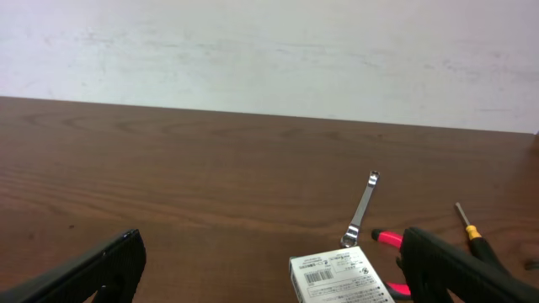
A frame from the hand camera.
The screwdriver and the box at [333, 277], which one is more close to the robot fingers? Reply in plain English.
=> Of the box and the screwdriver, the fingertips are closer to the box.
